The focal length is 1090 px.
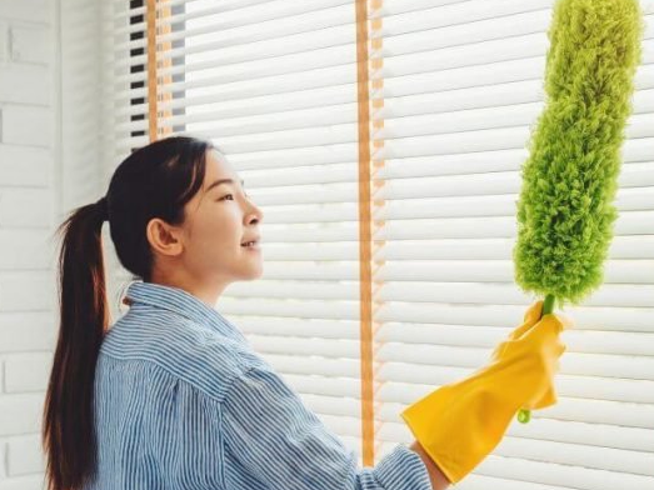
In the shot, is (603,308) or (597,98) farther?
(603,308)

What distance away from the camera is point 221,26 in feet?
8.13

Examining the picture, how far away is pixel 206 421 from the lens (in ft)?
4.58

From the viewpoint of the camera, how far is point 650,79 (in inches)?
66.0

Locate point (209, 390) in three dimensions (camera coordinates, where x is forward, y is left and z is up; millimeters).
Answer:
(1398, 151, -187)

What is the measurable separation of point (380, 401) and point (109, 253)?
1.06 m

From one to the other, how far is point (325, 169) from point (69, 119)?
0.86 m

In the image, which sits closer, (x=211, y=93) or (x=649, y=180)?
(x=649, y=180)

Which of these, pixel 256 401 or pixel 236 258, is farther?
pixel 236 258

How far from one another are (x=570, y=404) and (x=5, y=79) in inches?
64.4

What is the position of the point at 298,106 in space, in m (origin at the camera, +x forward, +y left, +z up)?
(2.29, 0.06, 0.29)

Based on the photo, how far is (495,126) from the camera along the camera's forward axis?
187 cm

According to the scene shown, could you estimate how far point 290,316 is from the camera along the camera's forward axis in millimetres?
2318

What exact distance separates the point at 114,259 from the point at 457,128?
48.8 inches

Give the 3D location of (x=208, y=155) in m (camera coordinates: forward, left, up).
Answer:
(1.64, 0.18, 0.13)

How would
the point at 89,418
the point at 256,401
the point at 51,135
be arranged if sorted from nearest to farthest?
the point at 256,401, the point at 89,418, the point at 51,135

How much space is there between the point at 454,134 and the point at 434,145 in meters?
0.06

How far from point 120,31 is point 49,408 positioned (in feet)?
4.58

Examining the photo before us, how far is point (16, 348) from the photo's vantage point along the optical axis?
268 cm

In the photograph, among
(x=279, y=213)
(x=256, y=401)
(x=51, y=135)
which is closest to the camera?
(x=256, y=401)

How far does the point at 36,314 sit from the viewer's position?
2.71 m

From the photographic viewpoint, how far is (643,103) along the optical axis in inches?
66.4

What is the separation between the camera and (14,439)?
8.75ft
